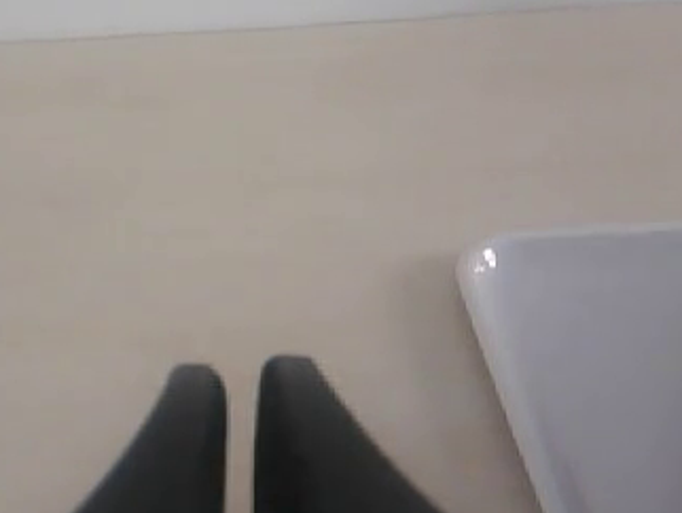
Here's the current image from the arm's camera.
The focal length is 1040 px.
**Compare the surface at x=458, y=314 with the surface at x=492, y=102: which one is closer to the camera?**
the surface at x=458, y=314

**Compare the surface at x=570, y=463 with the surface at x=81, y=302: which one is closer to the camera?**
the surface at x=570, y=463

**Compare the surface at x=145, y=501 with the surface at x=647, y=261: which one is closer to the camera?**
the surface at x=145, y=501

